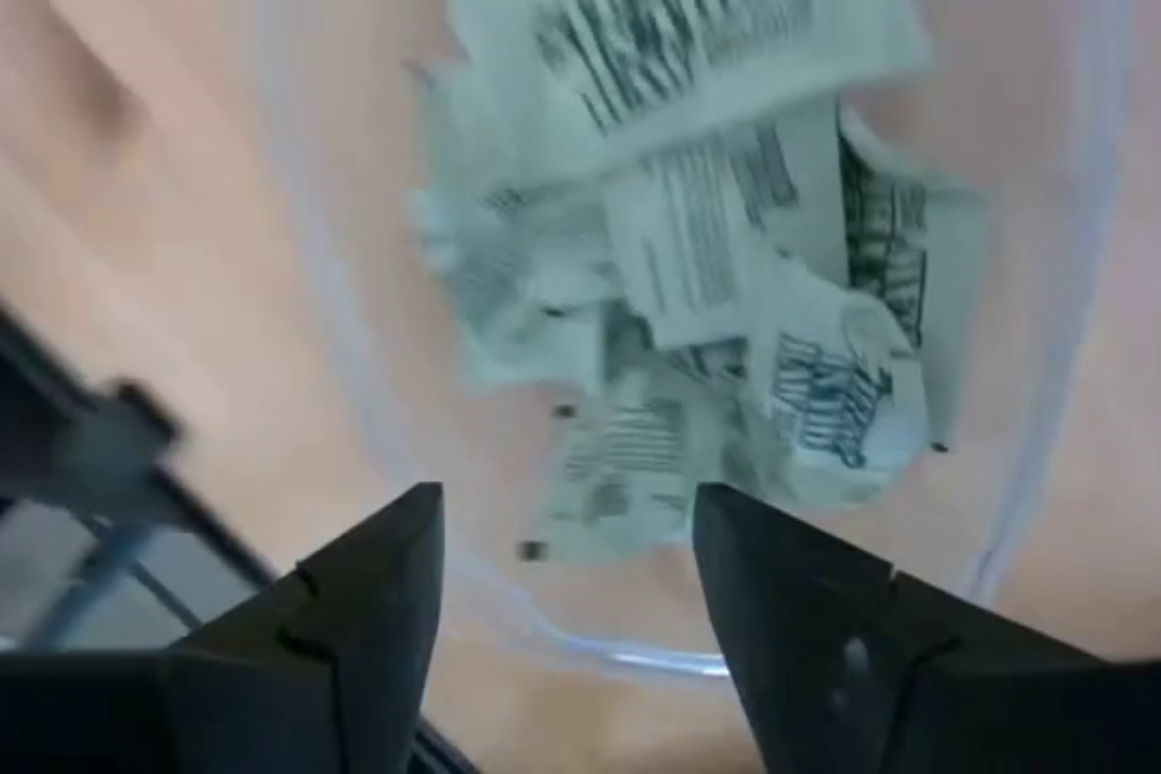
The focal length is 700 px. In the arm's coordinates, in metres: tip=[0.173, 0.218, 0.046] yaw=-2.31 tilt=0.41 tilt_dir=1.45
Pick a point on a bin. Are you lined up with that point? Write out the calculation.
Bin: pixel (497, 463)
Spot straight below the gripper: (616, 384)
Error right in the picture ≈ -0.031 m
Error up in the picture ≈ -0.042 m
Picture right, in the arm's axes = (cos(yaw), sin(yaw)) = (cos(-2.31), sin(-2.31)) = (-0.674, -0.739)
Picture up, in the arm's axes = (-sin(yaw), cos(yaw)) = (0.739, -0.674)
Move = error right × picture right + error up × picture up = -0.031 × (-0.674, -0.739) + (-0.042) × (0.739, -0.674) = (-0.010, 0.051) m
New position = tip + move = (0.173, 0.218) + (-0.010, 0.051) = (0.163, 0.269) m
Distance to move = √((-0.010)² + 0.051²) = 0.052 m
Lined up (within 0.02 m)? 0.052 ≥ 0.02, so no
